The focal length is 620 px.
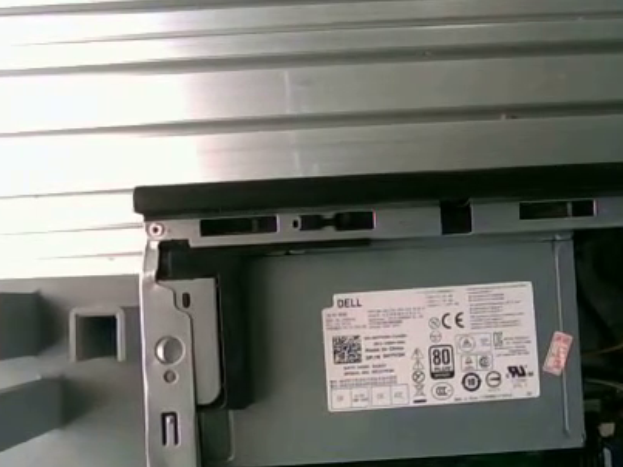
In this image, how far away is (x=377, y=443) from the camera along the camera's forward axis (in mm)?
216

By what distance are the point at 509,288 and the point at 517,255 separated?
0.040 feet

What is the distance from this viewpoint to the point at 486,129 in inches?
15.02

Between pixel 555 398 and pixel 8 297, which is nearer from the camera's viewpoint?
pixel 555 398

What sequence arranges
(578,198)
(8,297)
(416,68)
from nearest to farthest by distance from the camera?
(578,198) → (8,297) → (416,68)

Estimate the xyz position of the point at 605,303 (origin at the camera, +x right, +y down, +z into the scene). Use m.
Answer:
(0.180, 0.043, 0.359)

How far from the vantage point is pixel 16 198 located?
400 millimetres

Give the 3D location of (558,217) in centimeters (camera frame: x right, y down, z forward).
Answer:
(8.8, -0.6, 21.1)

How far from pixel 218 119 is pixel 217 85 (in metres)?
0.022

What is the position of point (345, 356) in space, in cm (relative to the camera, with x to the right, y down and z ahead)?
(1.2, 4.5, 21.9)

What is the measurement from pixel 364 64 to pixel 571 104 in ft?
0.436

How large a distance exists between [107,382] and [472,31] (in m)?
0.314

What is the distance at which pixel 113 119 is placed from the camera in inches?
15.75

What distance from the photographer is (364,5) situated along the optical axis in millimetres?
396

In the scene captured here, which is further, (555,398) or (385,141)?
(385,141)

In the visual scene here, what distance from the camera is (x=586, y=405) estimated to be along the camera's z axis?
34.1cm

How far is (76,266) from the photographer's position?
0.392 m

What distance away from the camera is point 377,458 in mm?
214

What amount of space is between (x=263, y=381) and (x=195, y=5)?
0.274 metres

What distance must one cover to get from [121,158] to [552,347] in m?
0.288

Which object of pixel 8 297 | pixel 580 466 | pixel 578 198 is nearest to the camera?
pixel 578 198

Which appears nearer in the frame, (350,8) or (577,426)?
(577,426)

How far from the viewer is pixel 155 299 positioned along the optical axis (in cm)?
21.3
